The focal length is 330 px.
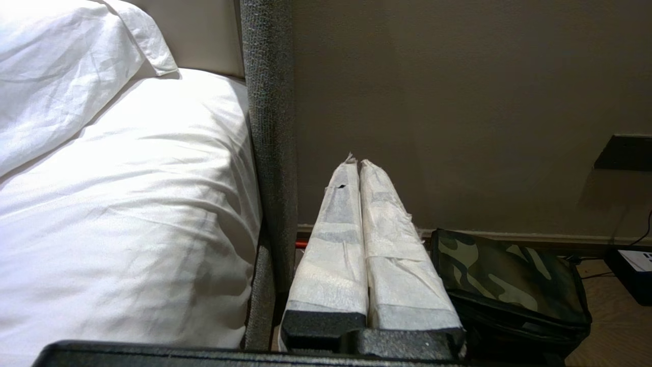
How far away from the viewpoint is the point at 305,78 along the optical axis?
719mm

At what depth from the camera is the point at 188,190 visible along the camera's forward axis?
33.5 centimetres

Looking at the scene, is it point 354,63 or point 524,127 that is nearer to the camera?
point 354,63

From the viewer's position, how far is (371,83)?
72.1cm

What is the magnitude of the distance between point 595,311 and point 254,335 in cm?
90.5

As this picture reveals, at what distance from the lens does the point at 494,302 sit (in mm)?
685

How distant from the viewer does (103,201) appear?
0.284 meters

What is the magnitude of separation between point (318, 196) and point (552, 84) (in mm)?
606

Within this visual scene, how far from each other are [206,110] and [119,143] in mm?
118

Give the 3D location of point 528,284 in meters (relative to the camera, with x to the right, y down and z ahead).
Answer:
(0.449, 0.211, 0.714)

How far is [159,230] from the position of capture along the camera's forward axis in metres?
0.283

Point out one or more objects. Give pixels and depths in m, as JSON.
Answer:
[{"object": "bag", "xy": [510, 275], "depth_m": 0.730}]

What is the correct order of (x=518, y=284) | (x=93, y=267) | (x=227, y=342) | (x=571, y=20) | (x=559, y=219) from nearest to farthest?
(x=93, y=267)
(x=227, y=342)
(x=571, y=20)
(x=518, y=284)
(x=559, y=219)

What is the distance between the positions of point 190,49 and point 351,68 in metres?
0.336

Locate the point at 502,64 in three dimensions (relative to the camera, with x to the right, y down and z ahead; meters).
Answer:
(0.374, -0.259, 0.683)

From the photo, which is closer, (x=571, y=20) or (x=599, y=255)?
(x=571, y=20)

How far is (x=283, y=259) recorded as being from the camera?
67.5 centimetres

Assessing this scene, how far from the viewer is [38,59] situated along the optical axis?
359 mm
